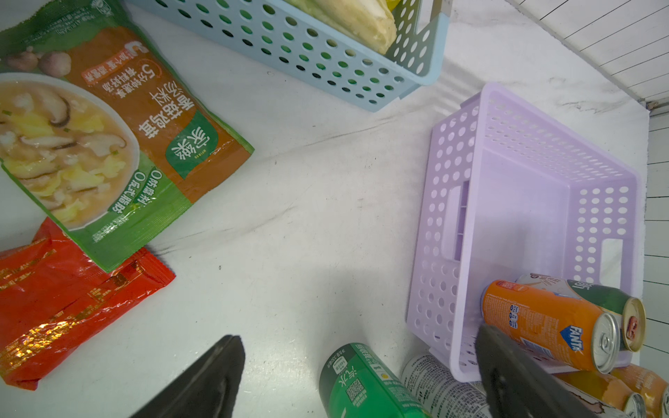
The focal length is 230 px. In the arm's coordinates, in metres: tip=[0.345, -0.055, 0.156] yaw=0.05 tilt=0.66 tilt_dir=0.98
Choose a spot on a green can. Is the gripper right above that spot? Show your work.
Green can: pixel (361, 389)
Where the gripper would land: (284, 273)
Error right in the image: about 0.048 m
Error up in the image: about -0.078 m
Image right, in the arm's axes = (cos(yaw), sin(yaw)) = (cos(0.05), sin(0.05)) = (0.999, 0.050)
Image up, in the arm's axes = (-sin(yaw), cos(yaw)) = (-0.050, 0.999)
Move = error right * image right + error up * image up = 0.048 * (0.999, 0.050) + (-0.078) * (-0.050, 0.999) = (0.052, -0.076) m
New position = tip + move = (0.345, -0.055) + (0.052, -0.076) = (0.397, -0.131) m
Distance to move = sqrt(0.052^2 + (-0.076)^2) = 0.092 m
Lined up (within 0.02 m)? 0.092 >= 0.02, so no
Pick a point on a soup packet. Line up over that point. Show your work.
Soup packet: pixel (115, 148)
Where the gripper would land: (284, 273)
Error right in the image: about -0.117 m
Error up in the image: about 0.094 m
Image right, in the arm's axes = (cos(yaw), sin(yaw)) = (cos(0.05), sin(0.05)) = (0.999, 0.050)
Image up, in the arm's axes = (-sin(yaw), cos(yaw)) = (-0.050, 0.999)
Move = error right * image right + error up * image up = -0.117 * (0.999, 0.050) + 0.094 * (-0.050, 0.999) = (-0.122, 0.088) m
New position = tip + move = (0.345, -0.055) + (-0.122, 0.088) = (0.223, 0.033) m
Distance to move = sqrt((-0.122)^2 + 0.088^2) = 0.150 m
Lined up already (within 0.02 m)? 0.150 >= 0.02, so no
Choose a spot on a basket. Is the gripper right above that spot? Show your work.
Basket: pixel (266, 29)
Where the gripper would land: (284, 273)
Error right in the image: about -0.023 m
Error up in the image: about 0.175 m
Image right, in the arm's axes = (cos(yaw), sin(yaw)) = (cos(0.05), sin(0.05)) = (0.999, 0.050)
Image up, in the arm's axes = (-sin(yaw), cos(yaw)) = (-0.050, 0.999)
Move = error right * image right + error up * image up = -0.023 * (0.999, 0.050) + 0.175 * (-0.050, 0.999) = (-0.032, 0.174) m
New position = tip + move = (0.345, -0.055) + (-0.032, 0.174) = (0.313, 0.119) m
Distance to move = sqrt((-0.032)^2 + 0.174^2) = 0.177 m
Lined up (within 0.02 m)? 0.177 >= 0.02, so no
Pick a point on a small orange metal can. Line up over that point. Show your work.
Small orange metal can: pixel (563, 327)
Where the gripper would land: (284, 273)
Error right in the image: about 0.245 m
Error up in the image: about -0.051 m
Image right, in the arm's axes = (cos(yaw), sin(yaw)) = (cos(0.05), sin(0.05)) = (0.999, 0.050)
Image up, in the arm's axes = (-sin(yaw), cos(yaw)) = (-0.050, 0.999)
Move = error right * image right + error up * image up = 0.245 * (0.999, 0.050) + (-0.051) * (-0.050, 0.999) = (0.247, -0.039) m
New position = tip + move = (0.345, -0.055) + (0.247, -0.039) = (0.592, -0.094) m
Distance to move = sqrt(0.247^2 + (-0.039)^2) = 0.250 m
Lined up already (within 0.02 m)? 0.250 >= 0.02, so no
